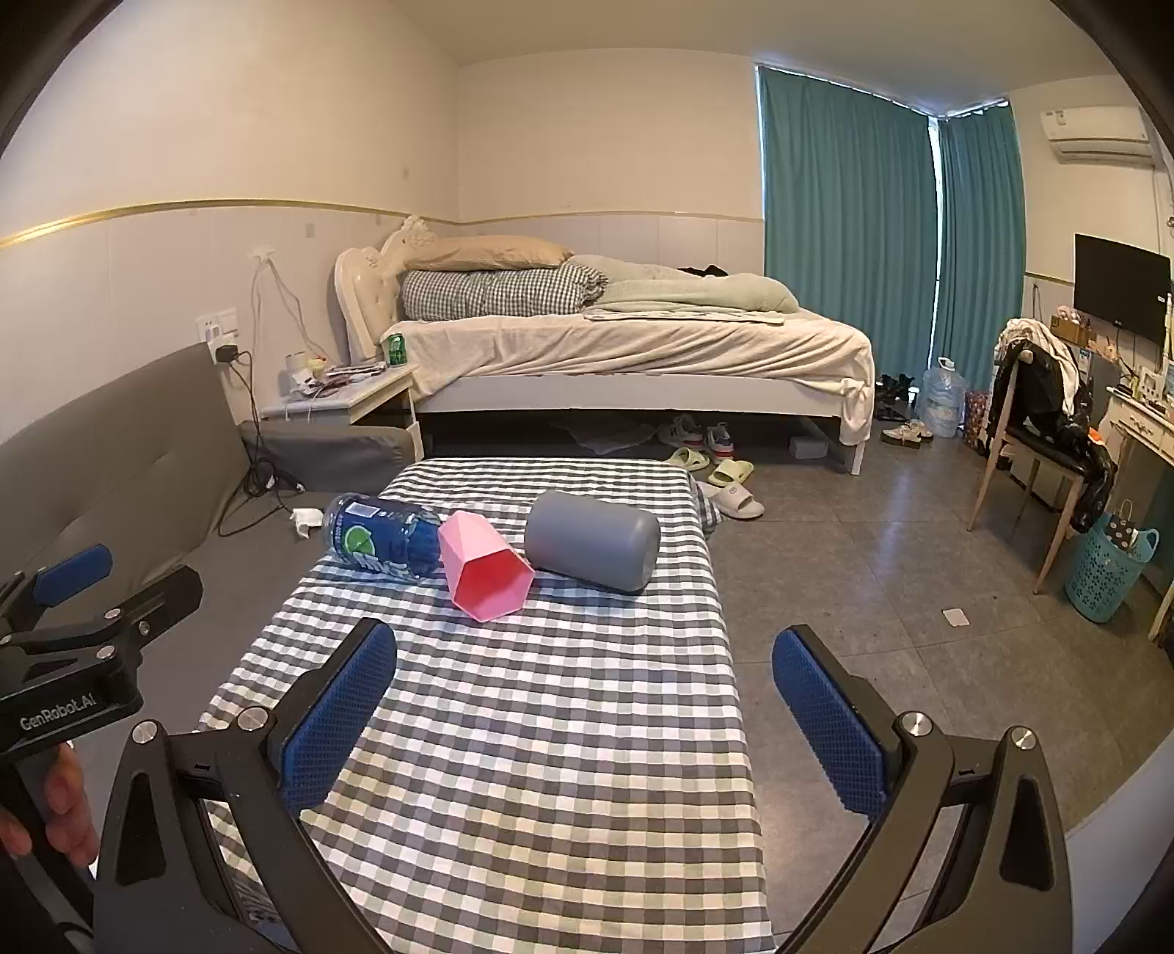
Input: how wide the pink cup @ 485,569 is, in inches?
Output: around 2.4 inches
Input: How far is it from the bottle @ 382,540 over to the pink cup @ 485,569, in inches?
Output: around 4.3 inches
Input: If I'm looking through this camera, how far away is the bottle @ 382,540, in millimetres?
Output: around 370 millimetres
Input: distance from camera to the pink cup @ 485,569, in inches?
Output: around 13.2 inches
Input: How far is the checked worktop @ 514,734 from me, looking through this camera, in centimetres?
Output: around 25.5 centimetres
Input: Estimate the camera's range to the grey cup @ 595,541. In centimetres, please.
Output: around 36.3 centimetres
